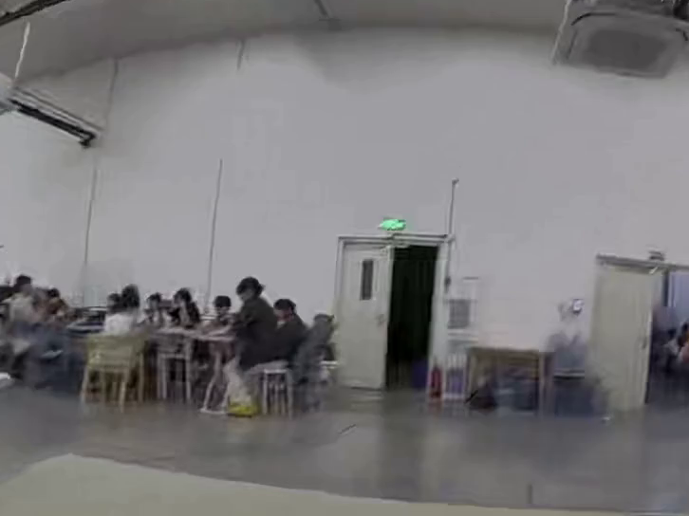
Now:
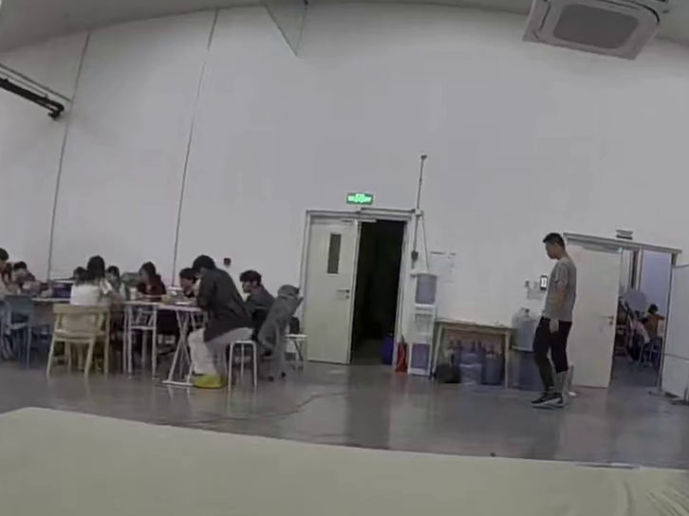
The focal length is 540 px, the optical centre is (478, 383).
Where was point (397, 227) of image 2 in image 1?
[429, 252]
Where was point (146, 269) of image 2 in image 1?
[181, 297]
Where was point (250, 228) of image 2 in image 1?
[284, 250]
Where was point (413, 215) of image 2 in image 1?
[445, 240]
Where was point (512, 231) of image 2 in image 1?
[544, 254]
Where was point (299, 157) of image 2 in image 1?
[330, 183]
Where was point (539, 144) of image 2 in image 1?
[570, 166]
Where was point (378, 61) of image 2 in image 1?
[406, 85]
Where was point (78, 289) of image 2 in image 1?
[112, 318]
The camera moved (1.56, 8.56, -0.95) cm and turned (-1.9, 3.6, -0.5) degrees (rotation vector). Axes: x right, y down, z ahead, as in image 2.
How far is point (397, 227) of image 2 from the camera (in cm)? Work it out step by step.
Match in image 1: (429, 252)
Lens distortion: small
Corrected for the turn = (429, 252) rotated by (1.9, -3.6, 0.5) degrees = (395, 231)
Parallax in y = 231 - 227 = 4 px, too small to triangulate
Estimated depth ~ 728.4 cm
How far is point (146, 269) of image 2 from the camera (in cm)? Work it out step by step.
Match in image 1: (181, 297)
Lens distortion: too large to triangulate
Estimated depth ~ 594.8 cm
